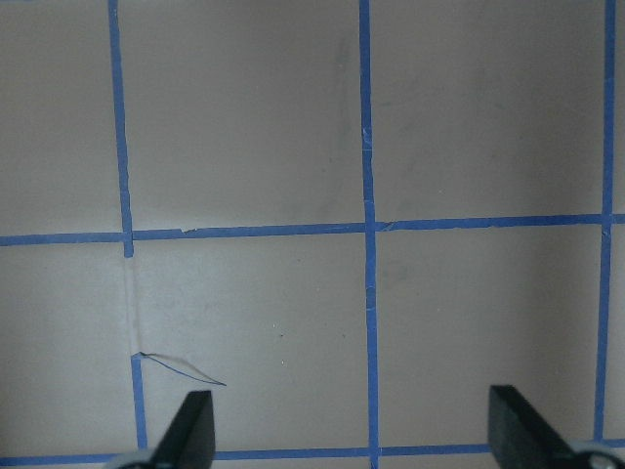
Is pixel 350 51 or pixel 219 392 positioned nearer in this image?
pixel 350 51

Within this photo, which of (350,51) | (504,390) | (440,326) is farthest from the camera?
(440,326)

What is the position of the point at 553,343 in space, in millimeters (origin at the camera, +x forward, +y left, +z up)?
(469, -247, -113)

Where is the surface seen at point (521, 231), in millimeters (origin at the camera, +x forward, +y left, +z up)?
(457, -209, 3)

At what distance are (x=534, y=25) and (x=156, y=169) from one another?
394mm

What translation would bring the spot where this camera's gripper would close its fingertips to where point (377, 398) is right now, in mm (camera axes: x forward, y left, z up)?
(317, -54, -114)

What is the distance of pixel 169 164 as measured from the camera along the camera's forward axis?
17.83 inches

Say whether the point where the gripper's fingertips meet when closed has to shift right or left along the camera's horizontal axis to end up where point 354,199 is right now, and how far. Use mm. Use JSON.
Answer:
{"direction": "right", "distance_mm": 28}

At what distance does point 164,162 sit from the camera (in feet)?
1.485

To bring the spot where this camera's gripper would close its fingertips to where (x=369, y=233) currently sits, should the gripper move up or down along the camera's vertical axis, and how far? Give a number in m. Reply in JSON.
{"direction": "up", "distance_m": 0.059}

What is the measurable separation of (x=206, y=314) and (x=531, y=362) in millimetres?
341

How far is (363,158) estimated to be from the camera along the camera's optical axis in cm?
45.0

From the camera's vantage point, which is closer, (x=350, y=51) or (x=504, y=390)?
(x=504, y=390)

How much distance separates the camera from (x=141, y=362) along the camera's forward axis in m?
0.475

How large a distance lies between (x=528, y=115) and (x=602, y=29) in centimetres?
10.6

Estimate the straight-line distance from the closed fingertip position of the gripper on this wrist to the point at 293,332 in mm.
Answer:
315

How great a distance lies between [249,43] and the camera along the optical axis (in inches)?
17.30

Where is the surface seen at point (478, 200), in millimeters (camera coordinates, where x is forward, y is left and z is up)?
(454, -163, 34)

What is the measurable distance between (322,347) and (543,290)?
0.765 feet

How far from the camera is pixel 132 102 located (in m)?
0.447

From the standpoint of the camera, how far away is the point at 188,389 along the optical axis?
0.478 meters

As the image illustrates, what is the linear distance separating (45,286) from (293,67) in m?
0.337

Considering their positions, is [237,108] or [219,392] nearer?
[237,108]

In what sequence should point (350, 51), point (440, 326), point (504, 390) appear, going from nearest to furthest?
point (504, 390) → point (350, 51) → point (440, 326)

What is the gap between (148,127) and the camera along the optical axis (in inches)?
17.68

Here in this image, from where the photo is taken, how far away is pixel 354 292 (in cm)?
46.5

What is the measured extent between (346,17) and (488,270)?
28.6 centimetres
